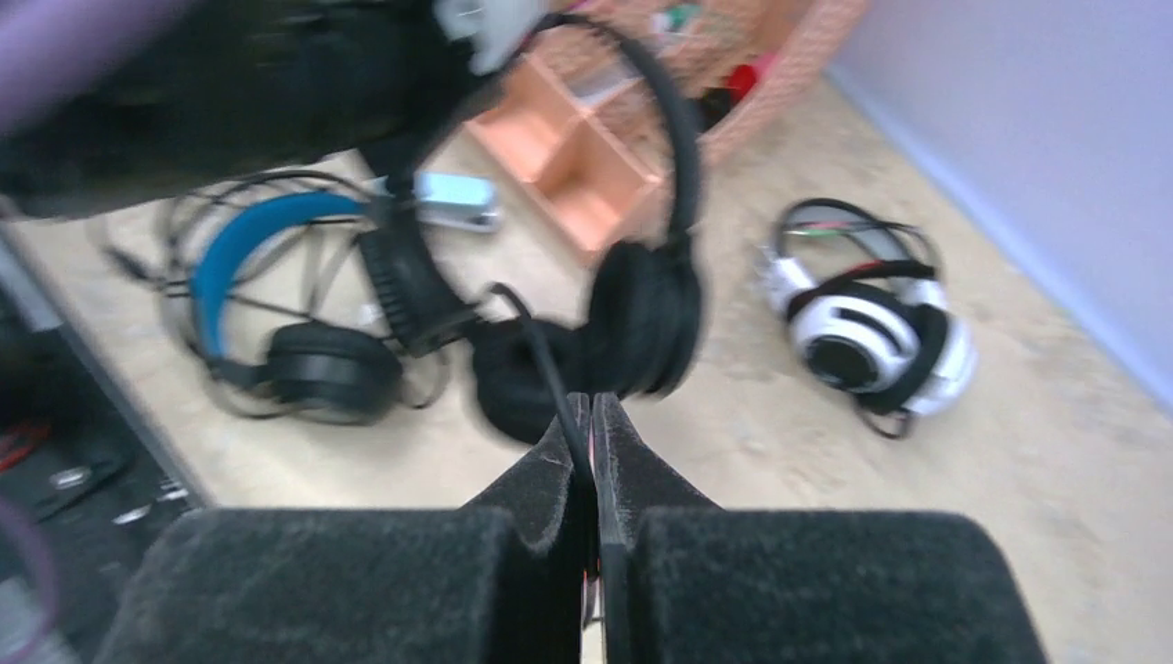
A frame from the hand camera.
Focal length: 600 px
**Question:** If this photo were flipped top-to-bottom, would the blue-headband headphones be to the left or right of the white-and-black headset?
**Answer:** left

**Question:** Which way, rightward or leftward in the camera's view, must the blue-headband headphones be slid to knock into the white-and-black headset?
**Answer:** rightward

